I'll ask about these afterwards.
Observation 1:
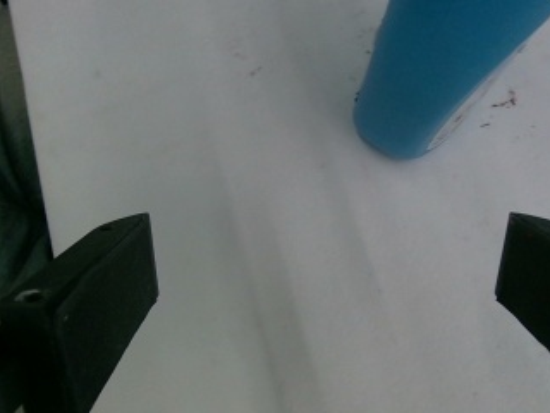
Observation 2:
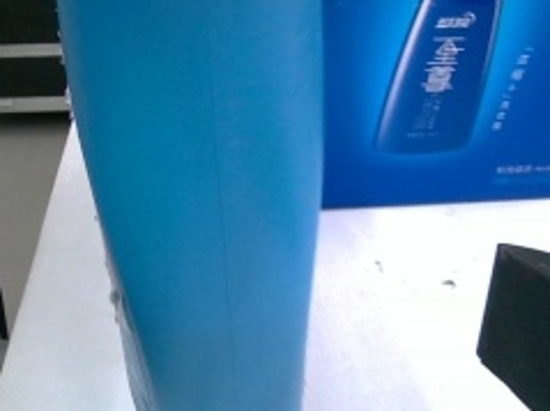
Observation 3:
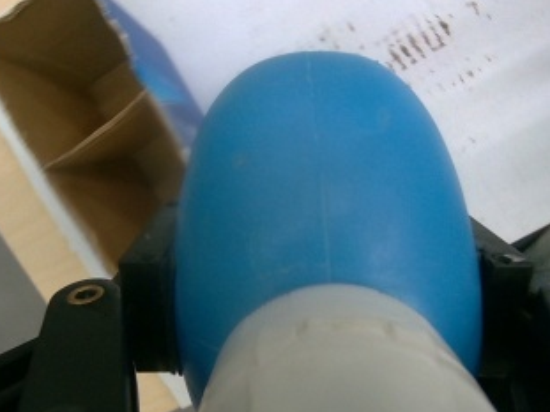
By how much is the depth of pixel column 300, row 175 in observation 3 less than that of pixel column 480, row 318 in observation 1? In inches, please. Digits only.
3.8
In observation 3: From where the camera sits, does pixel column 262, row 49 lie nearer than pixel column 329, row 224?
no
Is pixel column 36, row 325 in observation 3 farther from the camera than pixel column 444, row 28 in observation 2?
yes
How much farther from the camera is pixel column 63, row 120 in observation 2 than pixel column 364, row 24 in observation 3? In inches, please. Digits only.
66.0
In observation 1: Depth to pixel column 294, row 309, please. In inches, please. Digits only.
6.8
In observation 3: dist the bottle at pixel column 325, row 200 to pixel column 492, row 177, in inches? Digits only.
16.5
